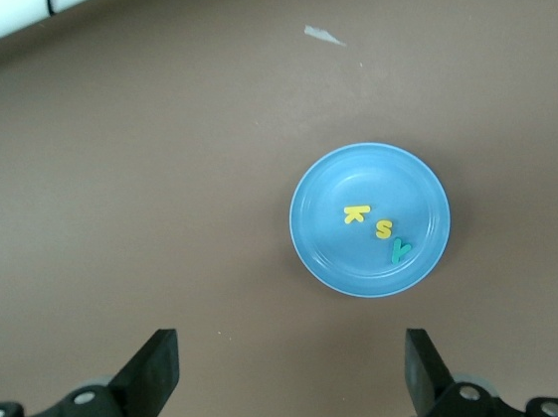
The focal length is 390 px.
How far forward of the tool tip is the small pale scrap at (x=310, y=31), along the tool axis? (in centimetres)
Approximately 33.2cm
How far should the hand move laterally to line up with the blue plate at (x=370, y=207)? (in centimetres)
Right by 7.7cm
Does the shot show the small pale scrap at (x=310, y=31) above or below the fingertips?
Above
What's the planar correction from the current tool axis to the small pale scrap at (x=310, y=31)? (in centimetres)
Right by 0.2cm, up by 23.3cm
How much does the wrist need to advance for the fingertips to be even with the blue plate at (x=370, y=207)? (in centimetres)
Approximately 33.2cm
